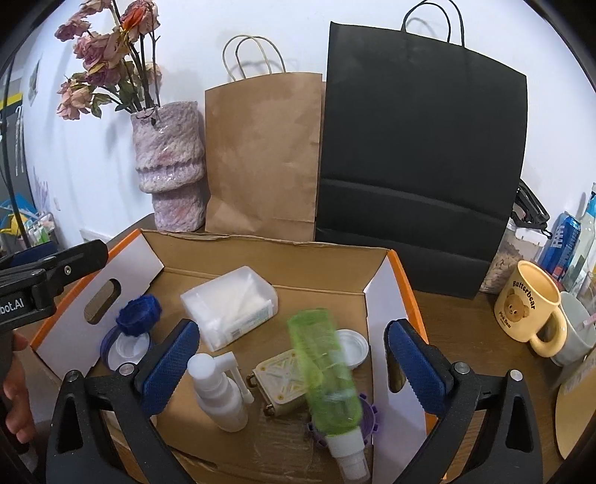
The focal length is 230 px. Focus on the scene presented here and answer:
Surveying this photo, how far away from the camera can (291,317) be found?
9.39 inches

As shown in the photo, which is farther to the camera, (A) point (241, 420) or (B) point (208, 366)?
(A) point (241, 420)

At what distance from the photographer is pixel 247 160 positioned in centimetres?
30.7

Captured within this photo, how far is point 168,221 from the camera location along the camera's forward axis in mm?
359

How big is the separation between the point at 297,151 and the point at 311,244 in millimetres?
132

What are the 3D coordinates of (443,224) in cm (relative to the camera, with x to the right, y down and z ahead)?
(17.5, -3.3, 22.6)

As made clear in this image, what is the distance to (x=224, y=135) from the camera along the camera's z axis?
1.014 ft

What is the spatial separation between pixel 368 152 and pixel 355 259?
4.58 inches

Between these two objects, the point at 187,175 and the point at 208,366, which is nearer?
the point at 208,366

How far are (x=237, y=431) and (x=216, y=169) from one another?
35.8 cm

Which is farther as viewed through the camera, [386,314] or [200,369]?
[386,314]

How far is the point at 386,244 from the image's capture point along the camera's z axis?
26.2cm

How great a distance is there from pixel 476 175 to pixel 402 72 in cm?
13.7

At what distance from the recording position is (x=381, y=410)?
13.6cm

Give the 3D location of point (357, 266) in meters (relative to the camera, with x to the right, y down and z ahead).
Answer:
(0.069, 0.015, 0.244)

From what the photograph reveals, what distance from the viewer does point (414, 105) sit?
0.579 ft

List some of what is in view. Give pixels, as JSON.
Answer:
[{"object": "yellow bear mug", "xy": [529, 309]}, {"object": "white cup", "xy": [576, 334]}]

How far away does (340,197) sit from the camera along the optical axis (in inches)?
9.97
